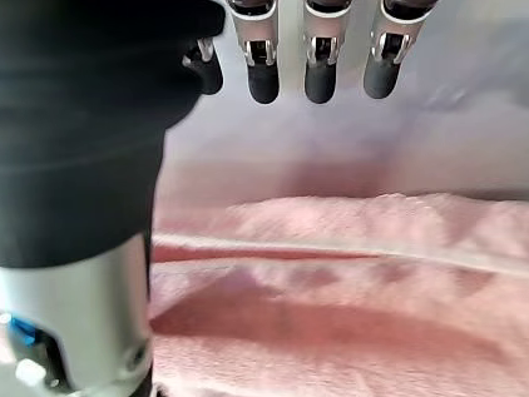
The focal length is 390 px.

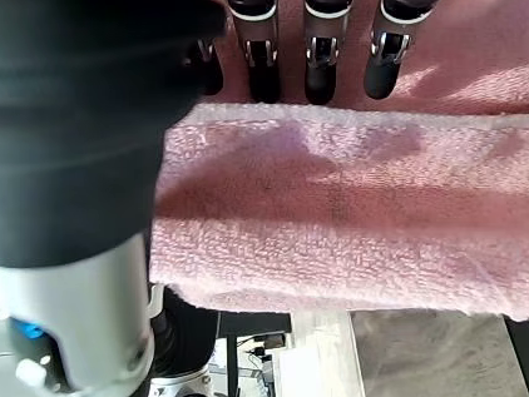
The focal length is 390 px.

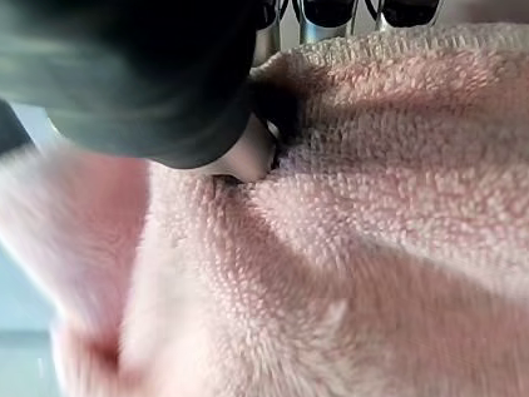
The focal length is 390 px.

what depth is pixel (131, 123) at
Approx. 0.066 m.
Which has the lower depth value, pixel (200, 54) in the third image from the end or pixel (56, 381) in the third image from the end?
Pixel (56, 381) in the third image from the end.
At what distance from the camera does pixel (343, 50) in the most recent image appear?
Approx. 0.098 m.
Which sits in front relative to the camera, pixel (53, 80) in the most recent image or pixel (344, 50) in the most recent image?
Pixel (53, 80) in the most recent image.
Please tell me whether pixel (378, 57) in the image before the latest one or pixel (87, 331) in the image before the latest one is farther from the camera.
Pixel (378, 57) in the image before the latest one.
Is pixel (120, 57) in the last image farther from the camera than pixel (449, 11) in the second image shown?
No.
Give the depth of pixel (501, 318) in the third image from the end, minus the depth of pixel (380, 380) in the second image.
-0.099 m.
